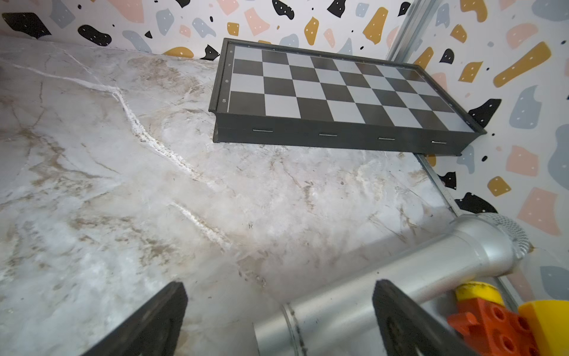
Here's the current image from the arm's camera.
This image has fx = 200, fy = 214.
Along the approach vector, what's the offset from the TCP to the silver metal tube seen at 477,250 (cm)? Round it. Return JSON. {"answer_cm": 5}
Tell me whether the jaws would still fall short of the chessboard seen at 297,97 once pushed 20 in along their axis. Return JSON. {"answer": false}
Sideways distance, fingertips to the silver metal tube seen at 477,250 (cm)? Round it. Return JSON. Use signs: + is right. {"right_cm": 15}
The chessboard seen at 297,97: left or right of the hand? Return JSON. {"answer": "right"}
